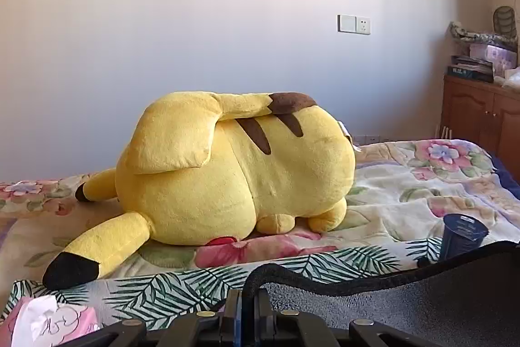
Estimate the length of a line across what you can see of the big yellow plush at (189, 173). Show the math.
True size ≈ 22.4 cm
Edge pixels: (172, 93), (205, 244)
Apparent size = √((205 − 172)² + (244 − 93)²) = 155 px
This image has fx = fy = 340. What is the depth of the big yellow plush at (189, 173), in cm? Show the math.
Depth = focal length × true size / apparent size = 340 × 22.4 / 155 = 49.1 cm
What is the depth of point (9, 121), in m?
1.225
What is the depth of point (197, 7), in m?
1.191
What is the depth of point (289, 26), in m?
1.289
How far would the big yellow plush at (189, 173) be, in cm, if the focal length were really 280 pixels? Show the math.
Depth = focal length × true size / apparent size = 280 × 22.4 / 155 = 40.5 cm
